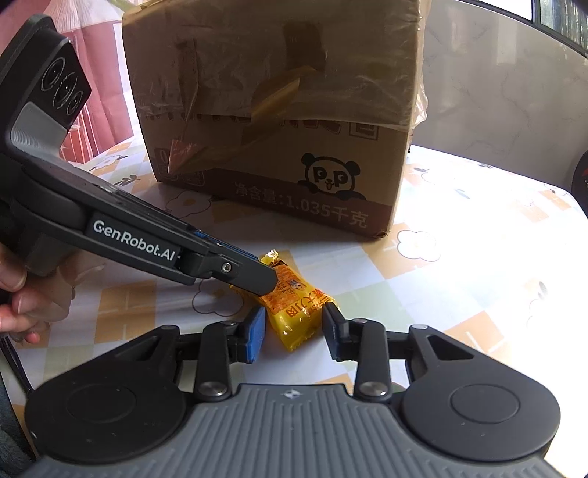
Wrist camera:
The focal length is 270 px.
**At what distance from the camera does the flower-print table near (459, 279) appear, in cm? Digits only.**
17.9

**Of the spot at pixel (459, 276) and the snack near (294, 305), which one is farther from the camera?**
spot at pixel (459, 276)

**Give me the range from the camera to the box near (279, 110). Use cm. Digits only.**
16.4

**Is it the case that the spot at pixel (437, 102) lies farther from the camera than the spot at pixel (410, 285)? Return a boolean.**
True

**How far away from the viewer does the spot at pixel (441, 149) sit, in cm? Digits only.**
127.3

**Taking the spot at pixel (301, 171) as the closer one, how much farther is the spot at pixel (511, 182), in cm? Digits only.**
8.6

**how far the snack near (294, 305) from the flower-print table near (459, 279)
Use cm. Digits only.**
13.4

